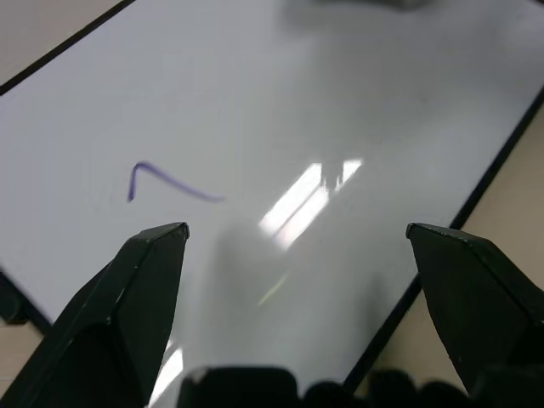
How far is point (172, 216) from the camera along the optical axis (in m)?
0.15

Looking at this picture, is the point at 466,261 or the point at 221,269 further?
the point at 221,269

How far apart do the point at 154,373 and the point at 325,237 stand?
3.55 inches

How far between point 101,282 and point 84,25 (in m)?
0.18

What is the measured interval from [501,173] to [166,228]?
0.16m

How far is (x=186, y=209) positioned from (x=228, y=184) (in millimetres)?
22

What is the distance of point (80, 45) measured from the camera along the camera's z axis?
0.19 metres

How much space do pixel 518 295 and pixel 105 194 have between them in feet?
0.50

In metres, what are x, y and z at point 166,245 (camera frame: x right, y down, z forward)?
(-0.025, 0.010, 0.082)

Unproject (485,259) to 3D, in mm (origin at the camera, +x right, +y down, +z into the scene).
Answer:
(45, 11, 70)

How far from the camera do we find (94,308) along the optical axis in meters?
0.06

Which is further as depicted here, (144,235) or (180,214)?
(180,214)

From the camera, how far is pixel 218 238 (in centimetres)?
14.6

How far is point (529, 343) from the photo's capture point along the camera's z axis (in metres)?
0.06

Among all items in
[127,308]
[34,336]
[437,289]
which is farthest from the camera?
[34,336]

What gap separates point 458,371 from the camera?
0.252ft

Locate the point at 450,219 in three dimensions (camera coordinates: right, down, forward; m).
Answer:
(0.082, 0.006, 0.153)

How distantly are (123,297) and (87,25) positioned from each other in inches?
7.49

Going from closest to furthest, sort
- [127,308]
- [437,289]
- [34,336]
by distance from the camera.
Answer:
1. [127,308]
2. [437,289]
3. [34,336]

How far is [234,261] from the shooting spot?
141mm

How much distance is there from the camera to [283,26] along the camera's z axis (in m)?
0.20

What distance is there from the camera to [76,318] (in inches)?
2.33
